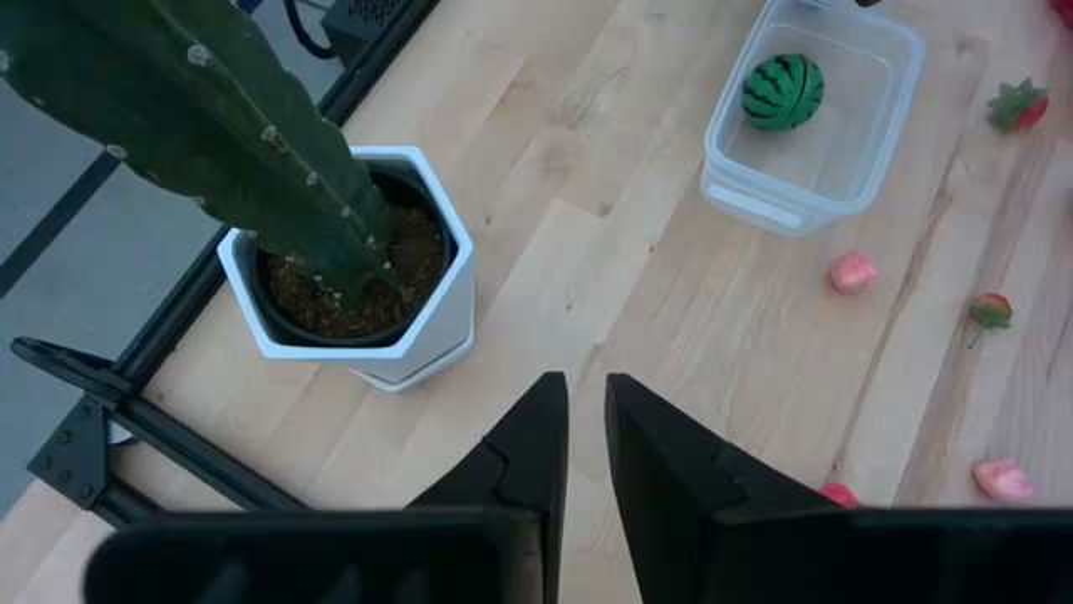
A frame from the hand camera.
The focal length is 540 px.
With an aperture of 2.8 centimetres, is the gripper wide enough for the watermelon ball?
nope
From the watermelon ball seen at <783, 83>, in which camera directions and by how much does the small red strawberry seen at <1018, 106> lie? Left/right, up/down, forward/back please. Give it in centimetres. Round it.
right by 21; down by 1; forward by 2
